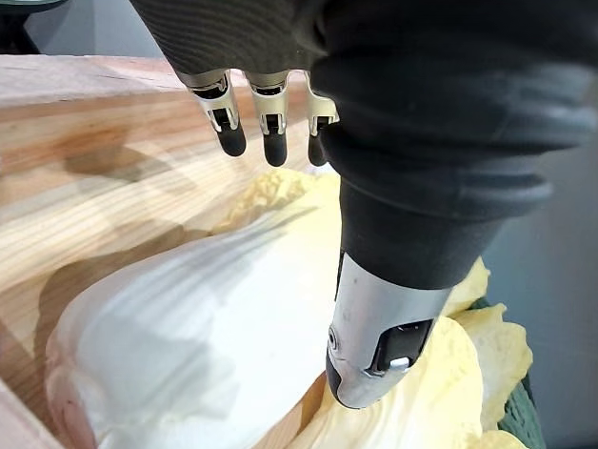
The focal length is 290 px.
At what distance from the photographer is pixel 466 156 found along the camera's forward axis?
0.047 metres

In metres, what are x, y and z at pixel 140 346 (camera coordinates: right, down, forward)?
(-0.043, 0.033, 0.079)

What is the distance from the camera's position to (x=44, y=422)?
3.64 inches

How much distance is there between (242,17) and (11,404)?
122mm

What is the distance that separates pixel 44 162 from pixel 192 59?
2.99 inches

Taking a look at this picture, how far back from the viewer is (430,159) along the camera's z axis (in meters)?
0.048

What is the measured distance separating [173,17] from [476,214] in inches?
3.14

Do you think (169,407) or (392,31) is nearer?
(392,31)

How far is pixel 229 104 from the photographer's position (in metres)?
0.146

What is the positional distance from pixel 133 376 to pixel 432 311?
0.079m

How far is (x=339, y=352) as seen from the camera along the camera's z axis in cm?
8.2

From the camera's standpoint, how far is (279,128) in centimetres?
18.7

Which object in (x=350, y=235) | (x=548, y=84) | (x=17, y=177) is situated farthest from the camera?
(x=17, y=177)

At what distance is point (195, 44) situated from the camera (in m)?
0.081

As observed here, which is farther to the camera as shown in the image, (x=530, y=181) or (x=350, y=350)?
(x=350, y=350)

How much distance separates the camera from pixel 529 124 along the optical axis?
4.4 cm

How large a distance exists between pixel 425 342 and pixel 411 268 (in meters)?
0.030

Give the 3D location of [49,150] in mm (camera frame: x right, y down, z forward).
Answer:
(-93, -27, 109)

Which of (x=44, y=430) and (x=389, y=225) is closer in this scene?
(x=389, y=225)

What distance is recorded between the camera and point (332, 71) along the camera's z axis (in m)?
0.051

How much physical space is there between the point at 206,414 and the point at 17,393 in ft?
0.208

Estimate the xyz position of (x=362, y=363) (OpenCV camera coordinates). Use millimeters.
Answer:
(18, 39, 79)

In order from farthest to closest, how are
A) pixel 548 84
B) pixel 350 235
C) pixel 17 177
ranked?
pixel 17 177 > pixel 350 235 > pixel 548 84
